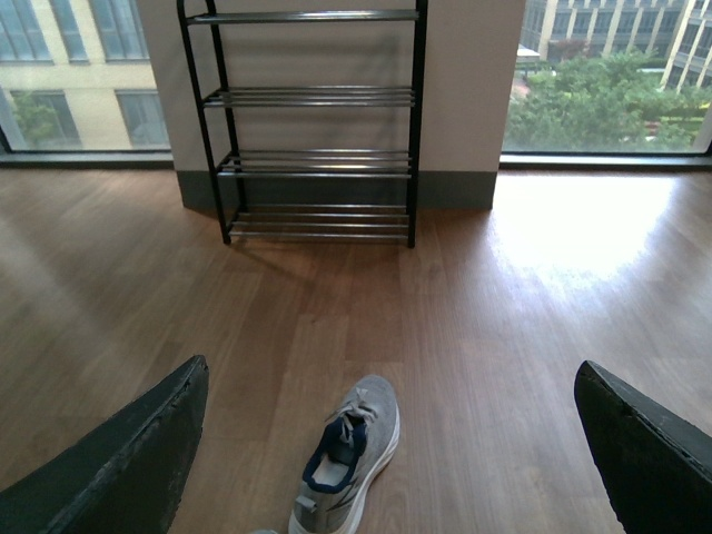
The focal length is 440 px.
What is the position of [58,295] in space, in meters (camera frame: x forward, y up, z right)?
(0.966, -0.051, -0.655)

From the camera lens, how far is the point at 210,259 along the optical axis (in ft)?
3.59

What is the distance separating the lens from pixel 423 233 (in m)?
1.22

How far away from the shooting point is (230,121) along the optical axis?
120.5 centimetres

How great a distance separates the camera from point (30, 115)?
1.61 metres

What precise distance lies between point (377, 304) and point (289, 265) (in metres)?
0.26

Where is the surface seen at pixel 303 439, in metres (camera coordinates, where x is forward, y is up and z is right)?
(0.669, -0.254, -0.080)

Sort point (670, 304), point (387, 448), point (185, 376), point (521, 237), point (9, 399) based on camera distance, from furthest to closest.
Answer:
point (521, 237), point (670, 304), point (9, 399), point (387, 448), point (185, 376)

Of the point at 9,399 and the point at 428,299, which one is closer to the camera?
the point at 9,399

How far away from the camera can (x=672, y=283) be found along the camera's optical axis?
1.02 metres

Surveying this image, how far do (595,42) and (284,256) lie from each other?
1.22 metres

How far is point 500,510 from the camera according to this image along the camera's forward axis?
0.58 m

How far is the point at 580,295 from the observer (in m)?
0.97

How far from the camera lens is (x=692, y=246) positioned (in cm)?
116.6

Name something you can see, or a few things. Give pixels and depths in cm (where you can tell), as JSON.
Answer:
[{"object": "sneaker", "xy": [346, 456], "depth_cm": 52.0}, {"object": "rack", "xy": [317, 124]}]

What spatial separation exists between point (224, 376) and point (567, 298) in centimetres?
73.0

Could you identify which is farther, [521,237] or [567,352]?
[521,237]

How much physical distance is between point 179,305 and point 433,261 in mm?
594
